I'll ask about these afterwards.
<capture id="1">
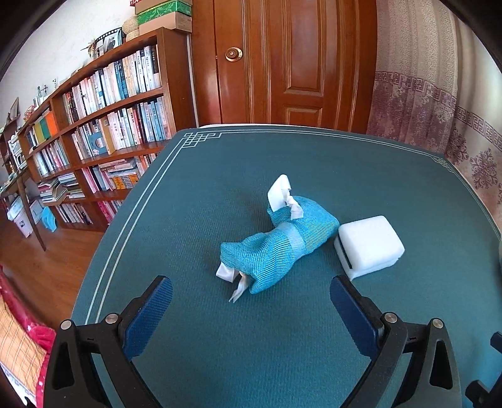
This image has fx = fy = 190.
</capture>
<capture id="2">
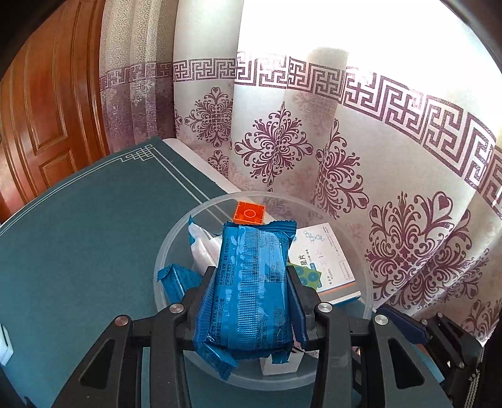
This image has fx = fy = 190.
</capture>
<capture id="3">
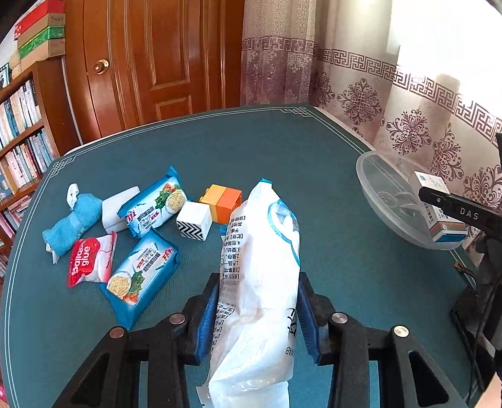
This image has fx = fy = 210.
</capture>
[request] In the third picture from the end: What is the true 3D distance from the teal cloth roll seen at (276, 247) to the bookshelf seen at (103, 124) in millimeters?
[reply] 1004
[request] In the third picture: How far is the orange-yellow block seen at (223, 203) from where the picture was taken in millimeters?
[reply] 230
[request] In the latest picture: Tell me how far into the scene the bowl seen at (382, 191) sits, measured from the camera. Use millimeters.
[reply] 300
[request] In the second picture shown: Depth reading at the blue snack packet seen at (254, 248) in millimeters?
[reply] 118
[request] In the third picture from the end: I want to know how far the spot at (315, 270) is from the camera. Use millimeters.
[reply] 160
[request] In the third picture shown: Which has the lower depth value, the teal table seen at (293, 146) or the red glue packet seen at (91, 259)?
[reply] red glue packet
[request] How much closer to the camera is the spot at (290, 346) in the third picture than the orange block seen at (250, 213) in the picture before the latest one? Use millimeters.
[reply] 135
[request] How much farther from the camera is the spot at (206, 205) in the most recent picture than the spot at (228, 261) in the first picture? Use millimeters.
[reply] 103
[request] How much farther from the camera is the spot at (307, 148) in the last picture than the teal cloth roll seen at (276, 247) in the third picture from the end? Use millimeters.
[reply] 252
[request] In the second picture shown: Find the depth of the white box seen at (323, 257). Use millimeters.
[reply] 196
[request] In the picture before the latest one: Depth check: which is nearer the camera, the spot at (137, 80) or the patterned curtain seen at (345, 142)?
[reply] patterned curtain seen at (345, 142)
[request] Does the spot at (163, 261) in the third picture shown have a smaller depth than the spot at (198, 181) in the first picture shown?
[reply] Yes
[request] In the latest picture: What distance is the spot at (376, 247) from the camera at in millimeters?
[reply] 227
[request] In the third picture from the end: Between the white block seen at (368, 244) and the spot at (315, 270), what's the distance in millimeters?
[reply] 52
